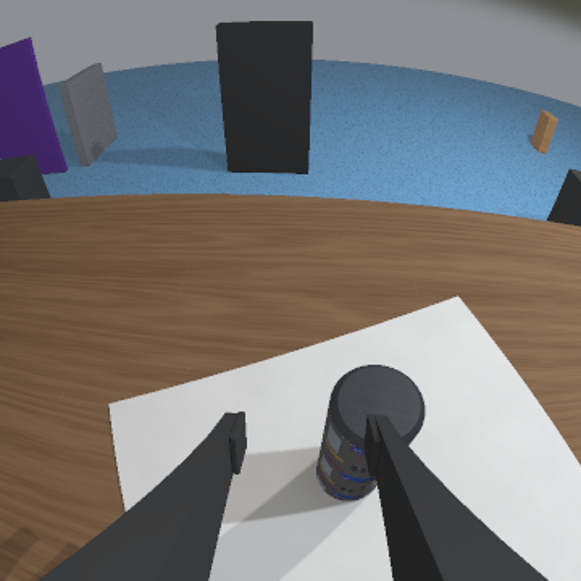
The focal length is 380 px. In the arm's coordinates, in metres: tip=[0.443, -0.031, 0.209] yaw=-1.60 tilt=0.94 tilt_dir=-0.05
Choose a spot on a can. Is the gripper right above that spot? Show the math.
Can: pixel (349, 426)
Spot straight below the gripper: (297, 525)
Error right in the image: about 0.024 m
Error up in the image: about 0.033 m
Image right, in the arm's axes = (cos(yaw), sin(yaw)) = (cos(-1.60), sin(-1.60)) = (-0.029, -1.000)
Image up, in the arm's axes = (-sin(yaw), cos(yaw)) = (1.000, -0.029)
Move = error right * image right + error up * image up = 0.024 * (-0.029, -1.000) + 0.033 * (1.000, -0.029) = (0.032, -0.025) m
Target = tip + move = (0.443, -0.031) + (0.032, -0.025) = (0.475, -0.056) m
Length of the move = sqrt(0.032^2 + (-0.025)^2) = 0.041 m
Lined up (within 0.02 m)? 0.041 >= 0.02, so no
